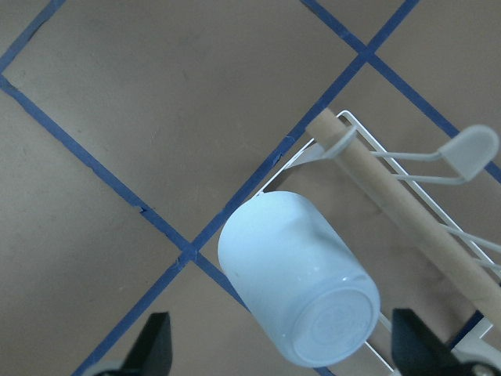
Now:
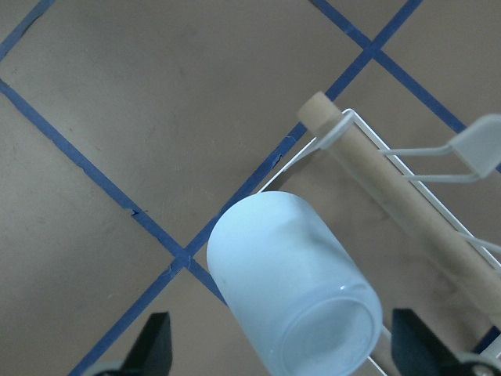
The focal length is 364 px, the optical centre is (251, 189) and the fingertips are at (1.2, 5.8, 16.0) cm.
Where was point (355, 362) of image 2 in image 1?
[355, 344]
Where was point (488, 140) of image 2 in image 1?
[474, 149]
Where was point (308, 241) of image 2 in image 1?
[314, 238]
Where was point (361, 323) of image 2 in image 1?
[361, 310]
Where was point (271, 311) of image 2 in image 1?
[282, 301]
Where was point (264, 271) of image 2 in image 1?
[275, 265]
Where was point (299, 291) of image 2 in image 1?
[307, 282]
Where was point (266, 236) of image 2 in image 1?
[275, 233]
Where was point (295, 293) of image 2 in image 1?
[303, 285]
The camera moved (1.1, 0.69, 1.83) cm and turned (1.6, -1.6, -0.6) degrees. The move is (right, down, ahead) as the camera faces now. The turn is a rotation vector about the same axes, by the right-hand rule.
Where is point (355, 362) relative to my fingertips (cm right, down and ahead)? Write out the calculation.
In image 1: (355, 344)
Lens distortion: small
With the camera's turn undone = (355, 344) rotated by (-1.6, 1.6, 0.6) degrees = (366, 359)
Parallax in x = 366 - 355 = 11 px
Pixels from centre = 366 - 251 = 115 px
Depth = (focal length * move right - pixels from centre * move ahead) / parallax = (364 * 1.1 - 115 * 1.83) / 11 = (400.4 - 210.45) / 11 = 189.95 / 11 = 17.3 cm
Right of the camera = (x - centre x) * depth / focal length = (355 - 251) * 17.3 / 364 = 4.9 cm
Down from the camera = (y - centre y) * depth / focal length = (362 - 189) * 17.3 / 364 = 8.2 cm
Offset = (right, down, depth) - fingertips = (4.9, 8.2, 17.3) - (1.2, 5.8, 16.0) = (3.7, 2.4, 1.3) cm
Is that point where the fingertips would close? no
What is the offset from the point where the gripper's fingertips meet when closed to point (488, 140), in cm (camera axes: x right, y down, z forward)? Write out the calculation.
In image 1: (474, 149)
Lens distortion: small
With the camera's turn undone = (474, 149) rotated by (-1.6, 1.6, 0.6) degrees = (488, 161)
Parallax in y = 161 - 140 = 21 px
Pixels from centre = 161 - 189 = -28 px
Depth = (focal length * move down - pixels from centre * move ahead) / parallax = (364 * 0.69 - (-28) * 1.83) / 21 = (251.16 - (-51.24)) / 21 = 302.4 / 21 = 14.4 cm
Right of the camera = (x - centre x) * depth / focal length = (488 - 251) * 14.4 / 364 = 9.4 cm
Down from the camera = (y - centre y) * depth / focal length = (140 - 189) * 14.4 / 364 = -1.9 cm
Offset = (right, down, depth) - fingertips = (9.4, -1.9, 14.4) - (1.2, 5.8, 16.0) = (8.2, -7.7, -1.6) cm
Is that point where the fingertips would close? no
